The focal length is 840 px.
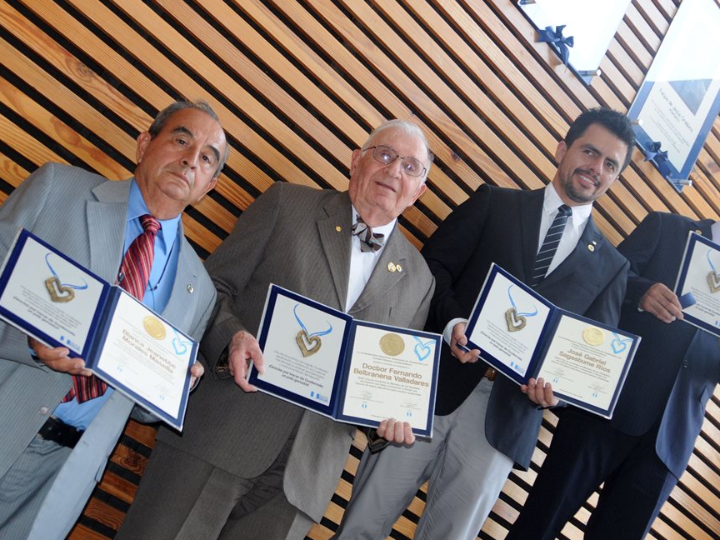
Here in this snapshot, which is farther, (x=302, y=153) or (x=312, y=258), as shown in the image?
(x=302, y=153)

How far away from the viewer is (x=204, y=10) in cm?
314

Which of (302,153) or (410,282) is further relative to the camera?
(302,153)

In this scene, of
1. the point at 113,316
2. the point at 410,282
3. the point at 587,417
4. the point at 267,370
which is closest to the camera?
the point at 113,316

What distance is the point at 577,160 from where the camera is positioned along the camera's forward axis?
3314 mm

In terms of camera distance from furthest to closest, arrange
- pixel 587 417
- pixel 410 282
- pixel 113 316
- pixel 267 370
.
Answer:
pixel 587 417 → pixel 410 282 → pixel 267 370 → pixel 113 316

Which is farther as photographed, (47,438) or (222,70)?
(222,70)

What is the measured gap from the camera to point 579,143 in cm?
336

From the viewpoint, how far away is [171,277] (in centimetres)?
243

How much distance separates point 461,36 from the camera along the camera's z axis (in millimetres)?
3834

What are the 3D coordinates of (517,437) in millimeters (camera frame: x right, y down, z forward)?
(565, 598, 2982)

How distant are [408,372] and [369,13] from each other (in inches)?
67.2

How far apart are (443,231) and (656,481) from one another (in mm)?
1324

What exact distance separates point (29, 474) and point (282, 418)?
2.40 feet

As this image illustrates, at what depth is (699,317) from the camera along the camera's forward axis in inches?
130

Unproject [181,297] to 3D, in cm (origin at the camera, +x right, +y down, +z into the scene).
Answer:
(-51, 8, 239)

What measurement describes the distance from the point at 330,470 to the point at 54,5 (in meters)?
1.82

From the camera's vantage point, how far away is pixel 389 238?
2.86m

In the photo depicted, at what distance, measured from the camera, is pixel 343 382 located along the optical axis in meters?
2.48

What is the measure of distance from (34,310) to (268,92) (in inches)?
65.3

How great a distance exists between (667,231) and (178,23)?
88.8 inches

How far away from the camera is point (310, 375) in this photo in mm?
2443

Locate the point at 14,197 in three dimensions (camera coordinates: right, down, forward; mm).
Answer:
(-891, -186, 2153)
